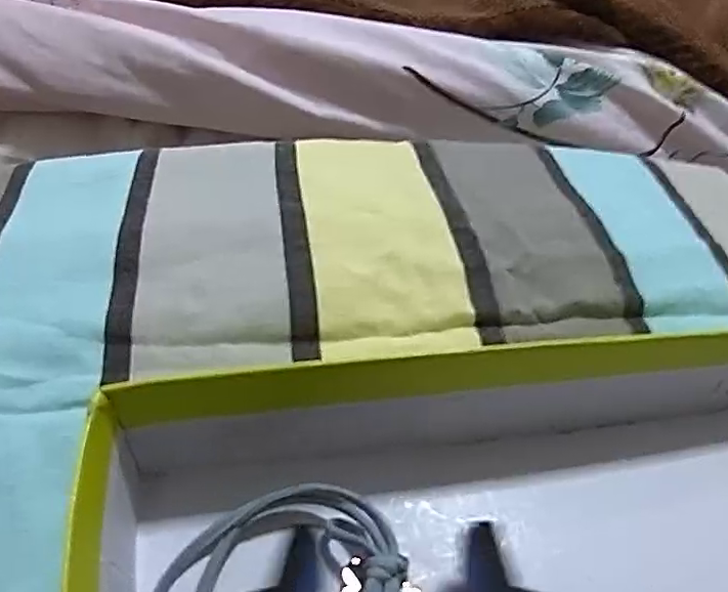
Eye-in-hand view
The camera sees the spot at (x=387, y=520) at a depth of 133 mm.
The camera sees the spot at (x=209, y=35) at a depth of 385 mm.
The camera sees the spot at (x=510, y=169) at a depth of 233 mm.
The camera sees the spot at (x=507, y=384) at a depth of 136 mm.
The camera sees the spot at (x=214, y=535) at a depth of 126 mm.
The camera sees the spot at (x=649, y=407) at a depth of 150 mm.
